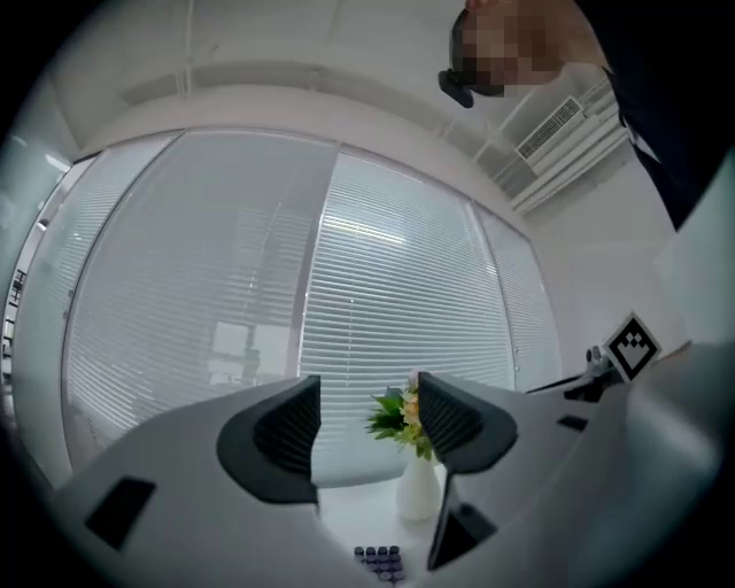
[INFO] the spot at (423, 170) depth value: 98.5 cm.
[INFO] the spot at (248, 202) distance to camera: 53.4 cm.
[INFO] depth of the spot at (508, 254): 104.9 cm.
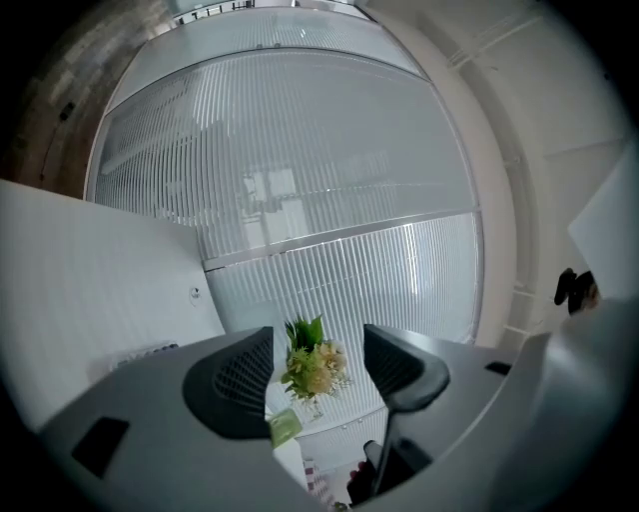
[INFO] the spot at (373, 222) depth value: 55.0 cm.
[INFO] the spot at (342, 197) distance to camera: 51.1 cm.
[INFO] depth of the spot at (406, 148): 55.4 cm.
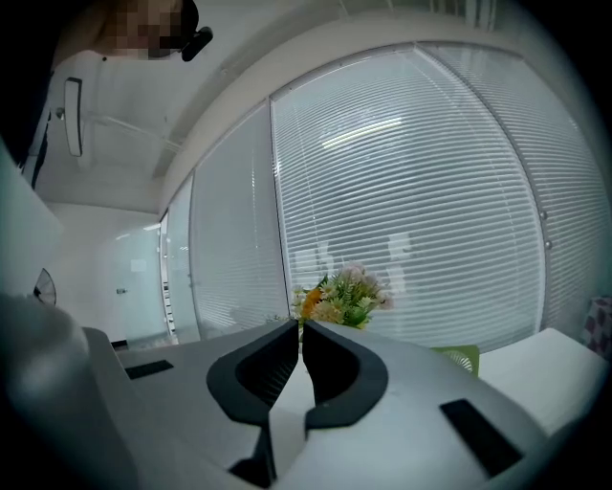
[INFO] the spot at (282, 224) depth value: 62.5 cm.
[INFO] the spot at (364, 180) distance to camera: 46.2 cm.
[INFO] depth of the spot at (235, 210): 78.5 cm.
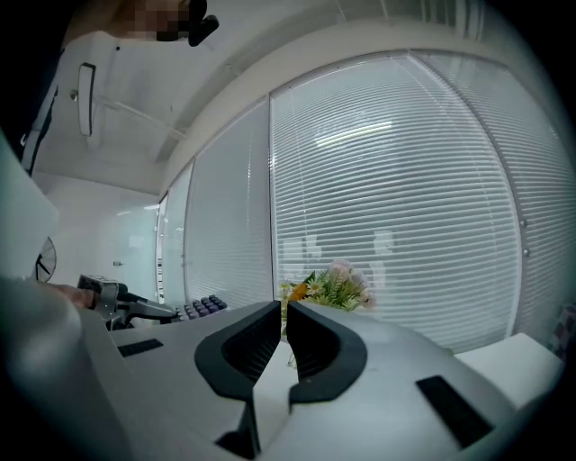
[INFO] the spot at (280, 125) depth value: 65.8 cm.
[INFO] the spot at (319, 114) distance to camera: 54.0 cm.
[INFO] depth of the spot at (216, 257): 82.2 cm.
